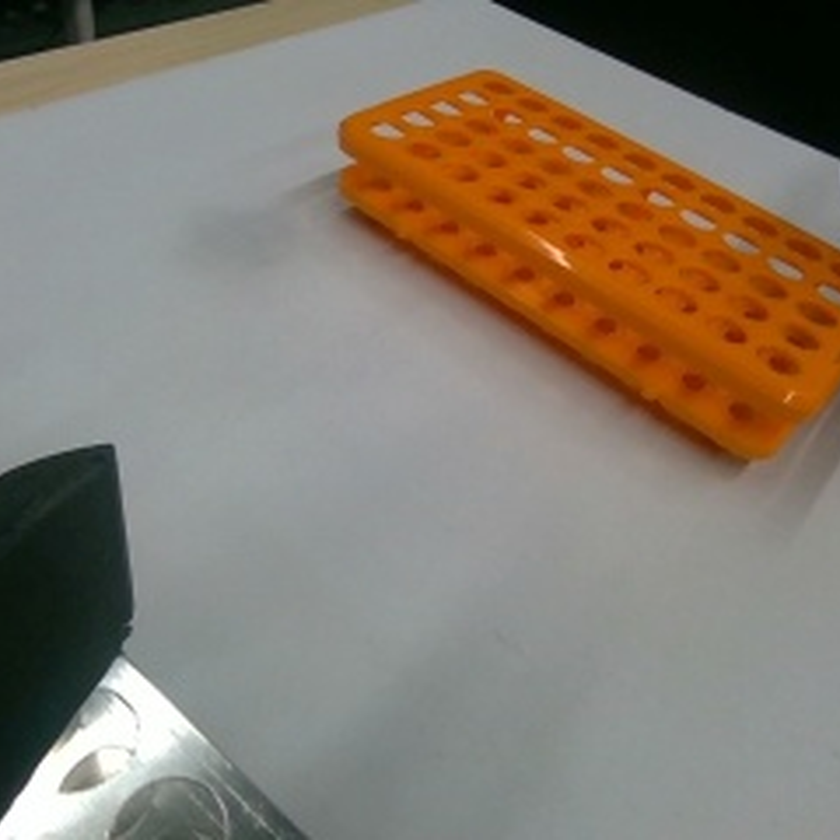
How long is the orange tube rack physically? Measure in cm. No need to be exact. Tell me briefly.
Approximately 24 cm.

